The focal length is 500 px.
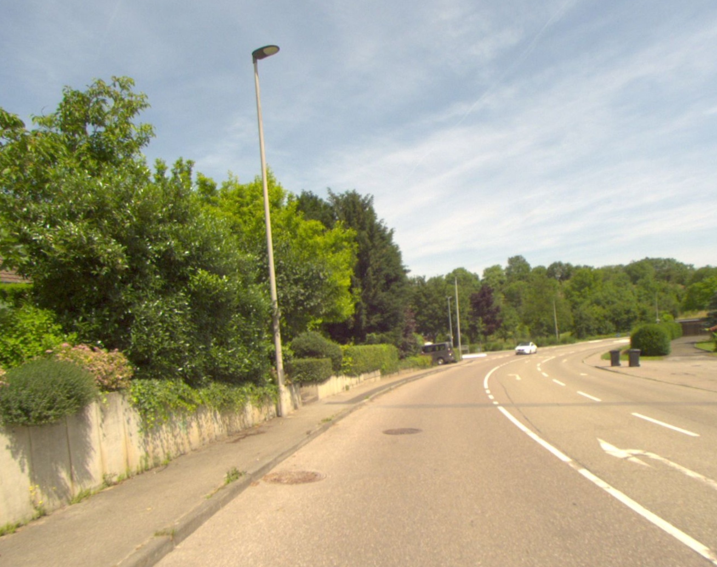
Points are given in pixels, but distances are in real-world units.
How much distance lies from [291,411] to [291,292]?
313 centimetres

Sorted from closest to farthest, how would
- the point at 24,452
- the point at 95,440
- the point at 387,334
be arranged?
the point at 24,452
the point at 95,440
the point at 387,334

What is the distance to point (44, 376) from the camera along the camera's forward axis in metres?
5.04

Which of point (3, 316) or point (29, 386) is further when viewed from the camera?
point (3, 316)

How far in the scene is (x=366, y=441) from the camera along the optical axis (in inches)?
365

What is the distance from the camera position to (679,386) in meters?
18.4

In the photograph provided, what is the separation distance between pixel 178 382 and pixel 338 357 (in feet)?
33.6

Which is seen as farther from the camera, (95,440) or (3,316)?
(3,316)

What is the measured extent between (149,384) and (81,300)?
1.35 m

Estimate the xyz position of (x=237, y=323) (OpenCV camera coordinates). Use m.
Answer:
(-2.24, 0.79, 9.60)

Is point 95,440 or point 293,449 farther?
point 293,449

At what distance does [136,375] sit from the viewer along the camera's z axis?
7050 mm

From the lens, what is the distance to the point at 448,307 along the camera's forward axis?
257 ft

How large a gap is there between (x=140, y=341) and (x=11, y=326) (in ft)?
4.45

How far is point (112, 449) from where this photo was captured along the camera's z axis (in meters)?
5.77

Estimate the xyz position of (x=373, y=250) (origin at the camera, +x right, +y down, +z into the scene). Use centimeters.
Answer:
(96, -165, 2807)

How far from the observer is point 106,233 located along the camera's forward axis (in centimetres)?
674

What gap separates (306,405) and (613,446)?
8.40 metres

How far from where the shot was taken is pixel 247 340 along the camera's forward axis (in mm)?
9992

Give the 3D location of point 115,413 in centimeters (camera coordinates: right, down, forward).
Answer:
(-284, 155, 596)

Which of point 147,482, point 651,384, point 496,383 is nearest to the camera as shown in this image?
point 147,482

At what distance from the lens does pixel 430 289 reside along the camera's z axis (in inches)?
3081

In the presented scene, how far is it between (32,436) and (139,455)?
7.18 ft
